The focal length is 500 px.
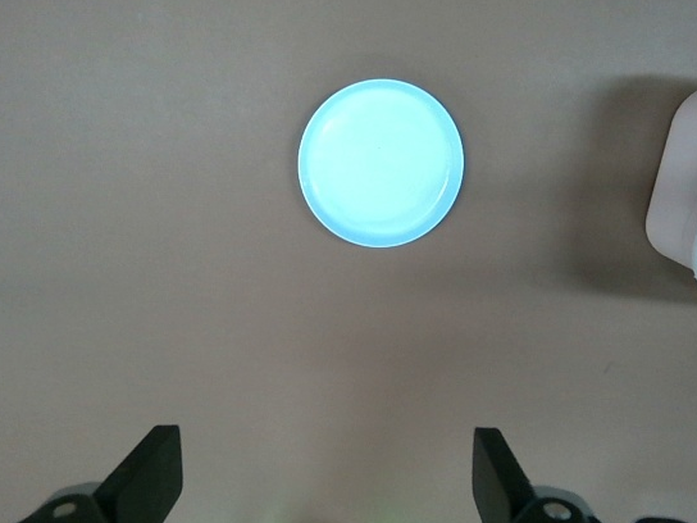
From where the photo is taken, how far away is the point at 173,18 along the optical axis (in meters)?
0.54

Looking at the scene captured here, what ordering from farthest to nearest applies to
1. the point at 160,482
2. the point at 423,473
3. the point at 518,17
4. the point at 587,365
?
1. the point at 423,473
2. the point at 587,365
3. the point at 518,17
4. the point at 160,482

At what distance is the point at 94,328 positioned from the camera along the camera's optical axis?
627 mm

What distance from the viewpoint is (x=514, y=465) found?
0.12 meters

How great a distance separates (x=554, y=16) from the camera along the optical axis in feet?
1.74

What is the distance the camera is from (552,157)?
1.856ft

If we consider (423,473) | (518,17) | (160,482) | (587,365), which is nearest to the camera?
(160,482)

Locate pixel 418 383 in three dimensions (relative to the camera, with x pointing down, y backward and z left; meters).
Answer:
(0.159, -0.639, -0.091)

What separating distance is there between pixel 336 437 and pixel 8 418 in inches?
17.24

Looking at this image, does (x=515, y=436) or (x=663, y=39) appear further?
(x=515, y=436)

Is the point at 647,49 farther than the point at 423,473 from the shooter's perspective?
No

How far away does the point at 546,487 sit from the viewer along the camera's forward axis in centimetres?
67.4

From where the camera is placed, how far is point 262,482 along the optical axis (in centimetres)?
68.1

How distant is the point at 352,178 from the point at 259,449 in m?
0.38

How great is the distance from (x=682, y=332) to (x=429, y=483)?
1.262ft

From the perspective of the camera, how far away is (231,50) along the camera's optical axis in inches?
21.39

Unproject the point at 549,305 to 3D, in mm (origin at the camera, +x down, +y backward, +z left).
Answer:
(55, -611, -249)

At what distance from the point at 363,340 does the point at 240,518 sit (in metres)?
0.32

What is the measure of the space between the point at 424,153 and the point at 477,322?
0.720 feet

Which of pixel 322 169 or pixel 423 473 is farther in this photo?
pixel 423 473

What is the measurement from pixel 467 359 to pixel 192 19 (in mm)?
508

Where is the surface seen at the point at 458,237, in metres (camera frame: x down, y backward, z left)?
(-0.028, -0.591, -0.131)

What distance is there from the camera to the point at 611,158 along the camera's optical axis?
56.5cm
